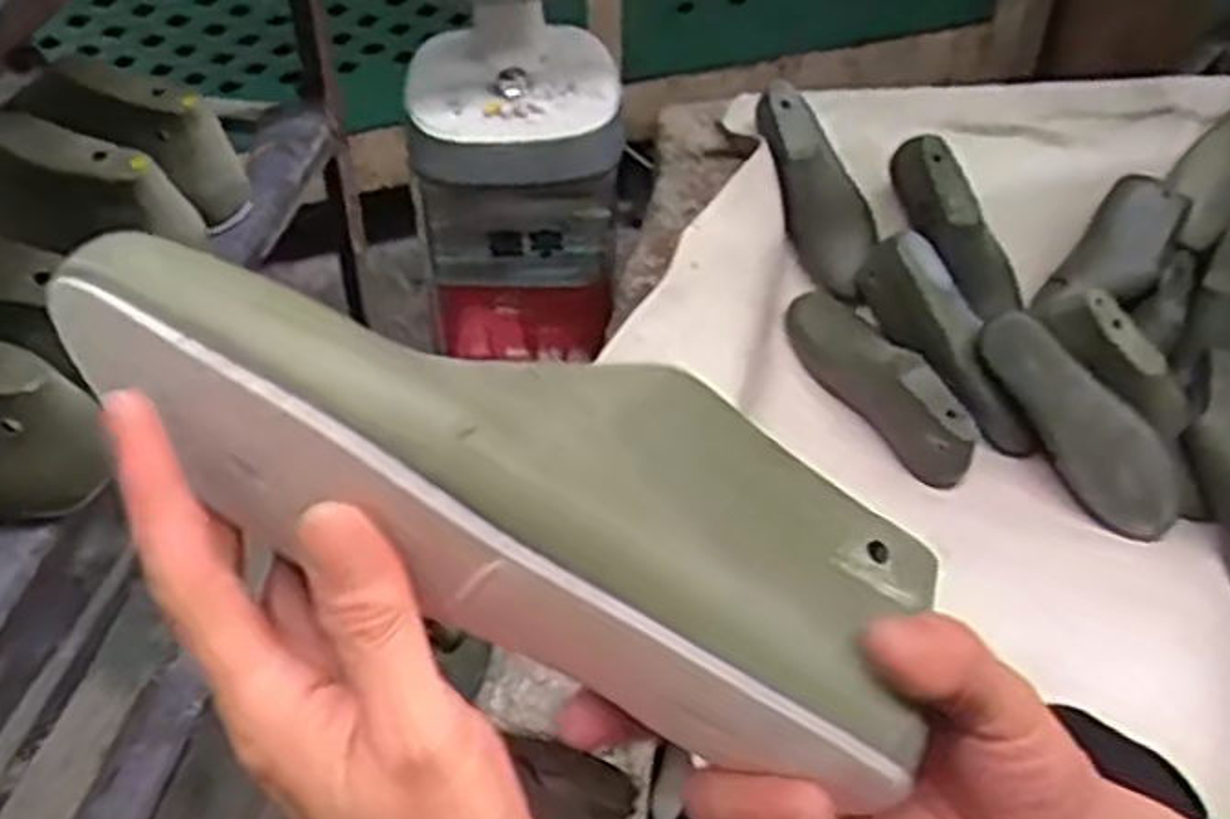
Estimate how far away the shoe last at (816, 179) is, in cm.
127.1
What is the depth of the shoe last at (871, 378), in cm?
117.9
